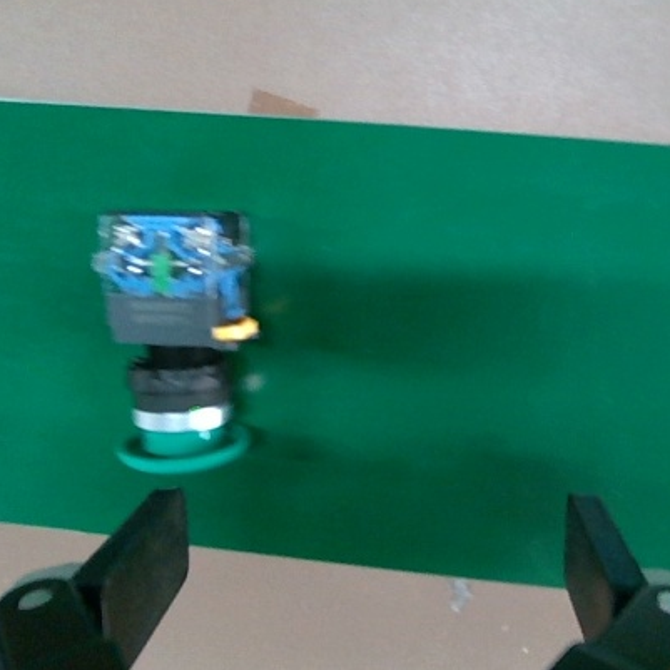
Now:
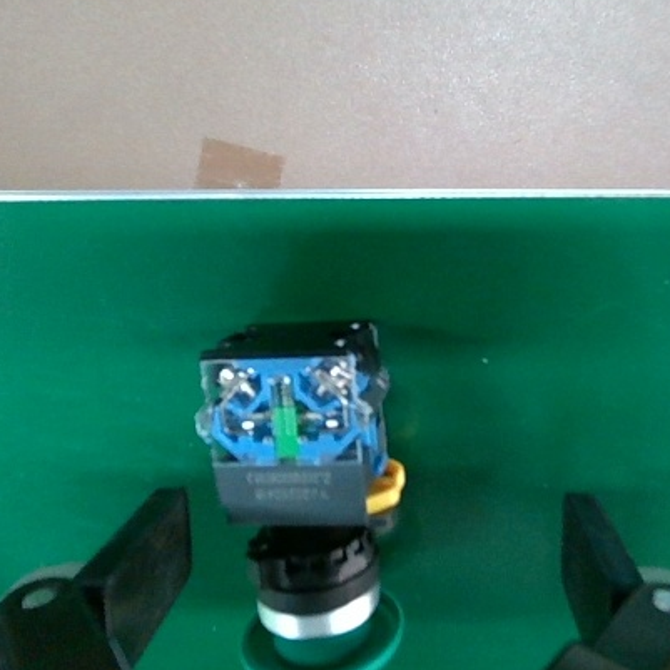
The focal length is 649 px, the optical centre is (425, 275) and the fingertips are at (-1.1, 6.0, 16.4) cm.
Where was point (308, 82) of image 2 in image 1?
[343, 50]
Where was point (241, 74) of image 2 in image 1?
[289, 38]
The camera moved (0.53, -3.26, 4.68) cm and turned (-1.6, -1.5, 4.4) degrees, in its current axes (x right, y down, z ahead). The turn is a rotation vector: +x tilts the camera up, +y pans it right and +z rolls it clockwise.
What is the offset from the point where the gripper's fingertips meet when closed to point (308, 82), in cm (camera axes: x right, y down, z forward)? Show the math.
Same point in image 1: (343, 50)
Lens distortion: small
Without the rotation = (343, 50) rotated by (1.6, 1.5, -4.4) degrees = (342, 37)
Disparity in y = 37 − 82 = -45 px
Pixels from centre = 37 − 275 = -238 px
Depth = (focal length × move down − pixels from centre × move ahead) / disparity = (649 × (-3.26) − (-238) × 4.68) / (-45) = (-2115.74 − (-1113.84)) / (-45) = -1001.9 / (-45) = 22.3 cm
Right of the camera = (x − centre x) × depth / focal length = (308 − 425) × 22.3 / 649 = -4.0 cm
Down from the camera = (y − centre y) × depth / focal length = (82 − 275) × 22.3 / 649 = -6.6 cm
Offset = (right, down, depth) − fingertips = (-4.0, -6.6, 22.3) − (-1.1, 6.0, 16.4) = (-2.9, -12.6, 5.9) cm
Would closing now pinch that exact spot? no
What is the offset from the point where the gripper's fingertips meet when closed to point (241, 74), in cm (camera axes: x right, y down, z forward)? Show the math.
Same point in image 1: (289, 38)
Lens distortion: small
Without the rotation = (289, 38) rotated by (1.6, 1.5, -4.4) degrees = (287, 29)
Disparity in x = 287 − 241 = 46 px
Pixels from centre = 287 − 425 = -138 px
Depth = (focal length × move right − pixels from centre × move ahead) / disparity = (649 × 0.53 − (-138) × 4.68) / 46 = (343.97 − (-645.84)) / 46 = 989.81 / 46 = 21.5 cm
Right of the camera = (x − centre x) × depth / focal length = (241 − 425) × 21.5 / 649 = -6.1 cm
Down from the camera = (y − centre y) × depth / focal length = (74 − 275) × 21.5 / 649 = -6.7 cm
Offset = (right, down, depth) − fingertips = (-6.1, -6.7, 21.5) − (-1.1, 6.0, 16.4) = (-5.0, -12.7, 5.1) cm
Would closing now pinch that exact spot? no
